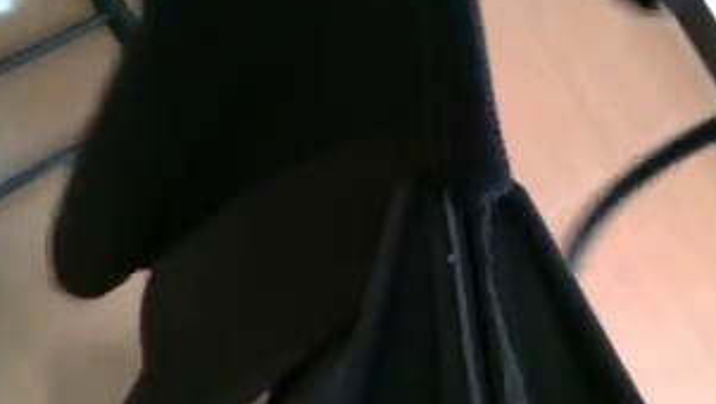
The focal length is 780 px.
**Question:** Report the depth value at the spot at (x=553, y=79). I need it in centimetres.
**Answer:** 147.2

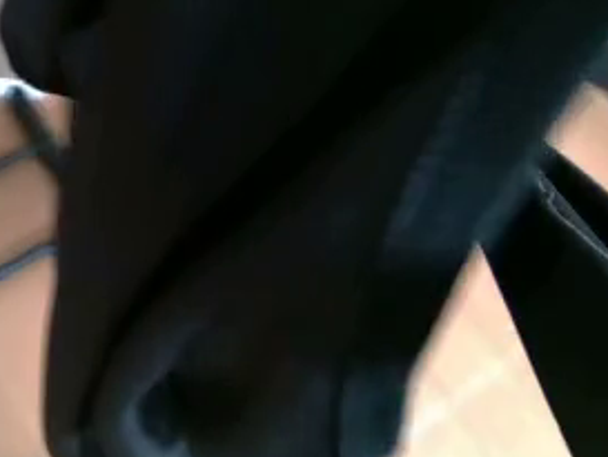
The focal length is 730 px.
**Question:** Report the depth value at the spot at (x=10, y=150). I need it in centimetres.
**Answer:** 113.8

